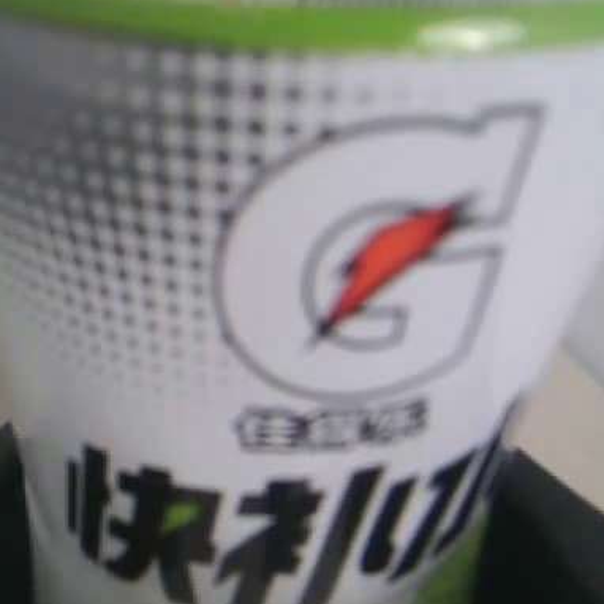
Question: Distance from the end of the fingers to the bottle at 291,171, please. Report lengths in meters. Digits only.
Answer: 0.078

